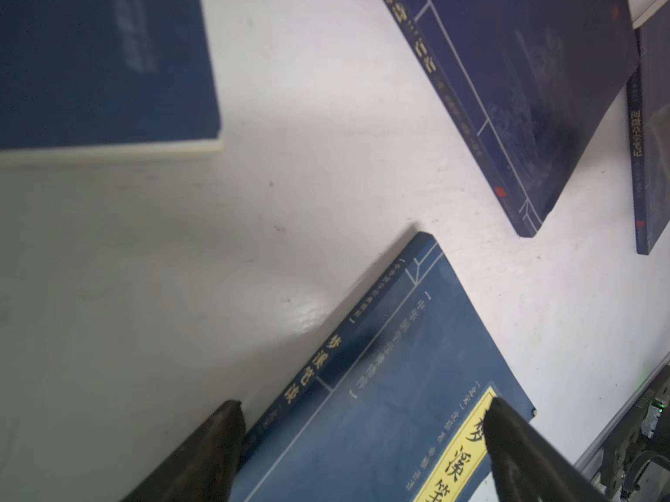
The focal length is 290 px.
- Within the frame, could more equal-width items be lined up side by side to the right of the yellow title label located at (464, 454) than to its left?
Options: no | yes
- no
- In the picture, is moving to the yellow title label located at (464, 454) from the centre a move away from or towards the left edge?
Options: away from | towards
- away from
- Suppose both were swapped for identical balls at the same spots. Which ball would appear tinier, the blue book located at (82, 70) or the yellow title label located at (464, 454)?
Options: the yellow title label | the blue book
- the yellow title label
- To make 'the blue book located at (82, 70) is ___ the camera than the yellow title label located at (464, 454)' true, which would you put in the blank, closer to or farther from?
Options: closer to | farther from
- closer to
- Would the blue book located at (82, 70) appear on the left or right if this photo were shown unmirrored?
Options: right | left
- left
